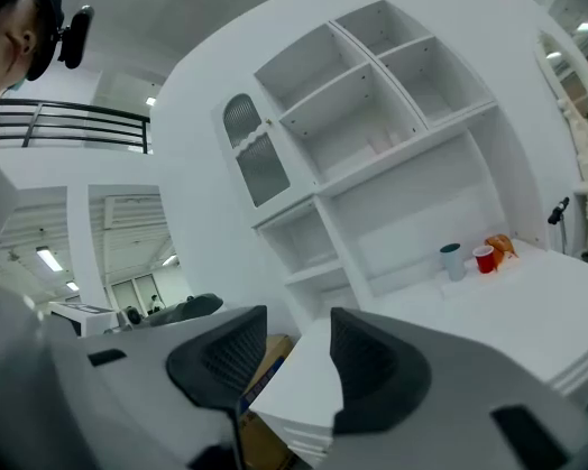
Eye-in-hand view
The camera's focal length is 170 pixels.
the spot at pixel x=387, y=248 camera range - 68.5 cm
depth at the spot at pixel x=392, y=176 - 62.8 cm
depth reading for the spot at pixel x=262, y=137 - 58.6 cm
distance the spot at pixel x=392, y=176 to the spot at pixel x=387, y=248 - 31.0 cm
